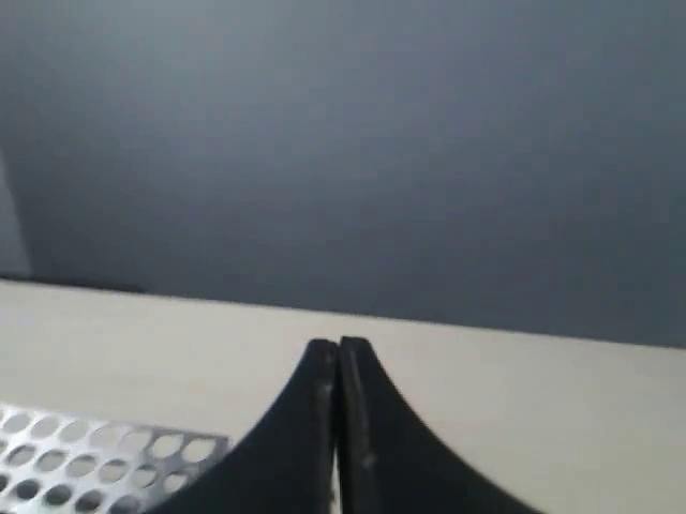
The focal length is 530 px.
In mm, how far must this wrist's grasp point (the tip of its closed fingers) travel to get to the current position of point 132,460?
334

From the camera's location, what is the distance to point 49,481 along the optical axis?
1.223ft

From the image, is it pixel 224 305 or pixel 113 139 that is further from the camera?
pixel 113 139

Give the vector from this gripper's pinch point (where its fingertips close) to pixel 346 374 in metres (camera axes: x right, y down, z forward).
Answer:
(0.002, -0.006, -0.023)

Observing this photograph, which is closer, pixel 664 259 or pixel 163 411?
pixel 163 411

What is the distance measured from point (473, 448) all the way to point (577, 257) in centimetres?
47.6

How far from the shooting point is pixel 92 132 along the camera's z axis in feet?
3.305

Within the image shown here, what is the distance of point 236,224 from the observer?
1.005m

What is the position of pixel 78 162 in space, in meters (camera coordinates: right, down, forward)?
(-0.518, -0.143, 1.050)

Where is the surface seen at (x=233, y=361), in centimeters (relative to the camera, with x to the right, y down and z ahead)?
(-12.9, 15.1, 62.9)

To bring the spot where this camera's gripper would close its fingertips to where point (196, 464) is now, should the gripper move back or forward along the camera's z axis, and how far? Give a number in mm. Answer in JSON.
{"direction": "forward", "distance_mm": 265}

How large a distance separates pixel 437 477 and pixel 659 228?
89.4 centimetres

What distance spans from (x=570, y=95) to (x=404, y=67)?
0.787ft

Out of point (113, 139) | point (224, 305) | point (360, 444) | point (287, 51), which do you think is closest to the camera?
point (360, 444)

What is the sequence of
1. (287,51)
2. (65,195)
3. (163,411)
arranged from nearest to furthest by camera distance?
(163,411) → (287,51) → (65,195)

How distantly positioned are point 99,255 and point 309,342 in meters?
0.688

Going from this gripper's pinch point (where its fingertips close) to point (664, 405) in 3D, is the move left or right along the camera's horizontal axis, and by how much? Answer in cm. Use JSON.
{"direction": "right", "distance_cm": 33.4}

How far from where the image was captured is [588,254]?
2.827 ft

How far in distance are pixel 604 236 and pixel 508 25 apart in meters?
0.362

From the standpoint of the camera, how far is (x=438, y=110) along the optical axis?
2.656 ft

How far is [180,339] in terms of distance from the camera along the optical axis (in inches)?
26.41

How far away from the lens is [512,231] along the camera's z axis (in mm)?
869

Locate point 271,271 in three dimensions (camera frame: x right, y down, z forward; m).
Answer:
(-0.136, 0.072, 1.030)

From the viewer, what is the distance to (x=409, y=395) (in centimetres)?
57.1

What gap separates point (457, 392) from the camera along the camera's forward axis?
0.575m

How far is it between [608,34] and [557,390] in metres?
0.473

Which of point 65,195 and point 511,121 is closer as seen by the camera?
point 511,121
